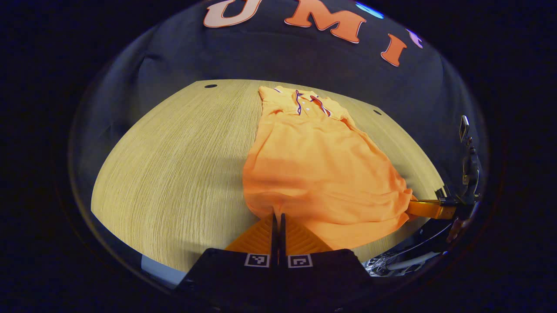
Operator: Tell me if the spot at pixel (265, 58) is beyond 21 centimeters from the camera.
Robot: yes
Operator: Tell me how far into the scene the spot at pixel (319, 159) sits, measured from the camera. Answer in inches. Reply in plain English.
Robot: From the viewpoint of this photo, the spot at pixel (319, 159) is 9.0 inches away.
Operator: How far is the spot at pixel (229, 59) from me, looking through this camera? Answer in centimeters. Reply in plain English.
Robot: From the lens, the spot at pixel (229, 59) is about 47.5 centimeters away.
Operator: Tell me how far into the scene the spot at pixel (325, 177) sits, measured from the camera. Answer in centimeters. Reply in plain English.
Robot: The spot at pixel (325, 177) is at a depth of 20.3 centimeters.
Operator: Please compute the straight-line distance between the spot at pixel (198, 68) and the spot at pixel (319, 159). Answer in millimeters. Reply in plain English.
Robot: Measured point to point, the spot at pixel (198, 68) and the spot at pixel (319, 159) are 758 millimeters apart.
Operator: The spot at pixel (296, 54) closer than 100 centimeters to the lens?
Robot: yes
